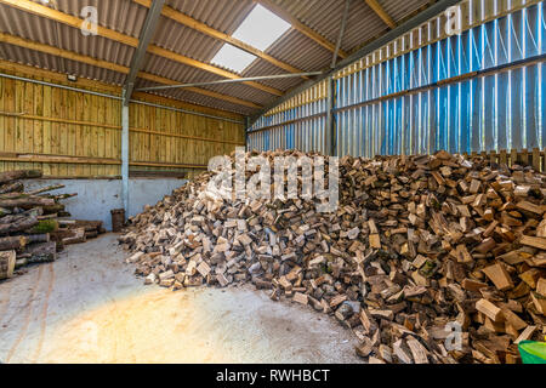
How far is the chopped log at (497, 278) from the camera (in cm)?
241.8
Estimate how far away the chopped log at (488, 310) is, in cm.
223.6
